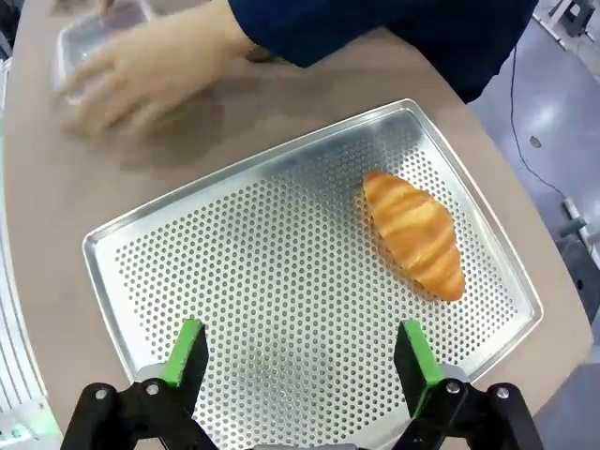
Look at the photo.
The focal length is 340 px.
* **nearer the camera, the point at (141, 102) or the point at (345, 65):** The point at (141, 102)
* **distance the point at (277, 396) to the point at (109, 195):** 255 mm
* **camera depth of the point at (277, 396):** 282 mm
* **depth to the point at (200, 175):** 316 mm
